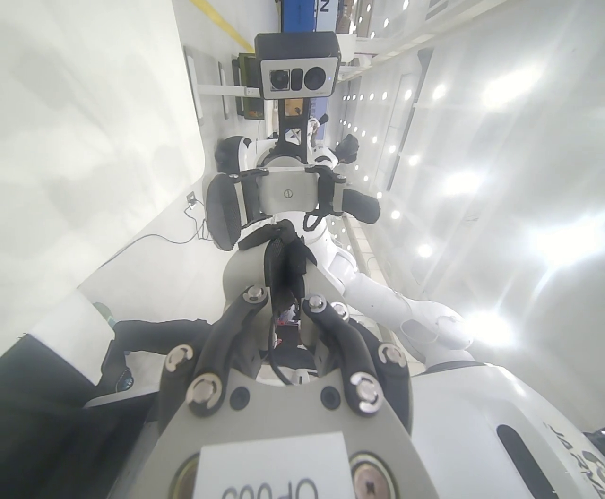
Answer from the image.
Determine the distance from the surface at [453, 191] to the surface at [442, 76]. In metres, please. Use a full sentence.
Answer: Between the surface at [453, 191] and the surface at [442, 76], the distance is 2.44m.
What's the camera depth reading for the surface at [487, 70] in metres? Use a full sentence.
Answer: The surface at [487, 70] sits 3.69m from the camera.
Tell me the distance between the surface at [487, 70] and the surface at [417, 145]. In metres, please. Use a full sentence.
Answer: The direct distance between the surface at [487, 70] and the surface at [417, 145] works out to 1.58m.
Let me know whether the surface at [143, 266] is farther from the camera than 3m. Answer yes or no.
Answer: No.
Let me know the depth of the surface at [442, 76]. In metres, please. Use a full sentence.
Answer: The surface at [442, 76] has a depth from the camera of 4.41m.
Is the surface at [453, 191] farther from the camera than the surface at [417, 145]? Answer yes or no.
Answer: No.
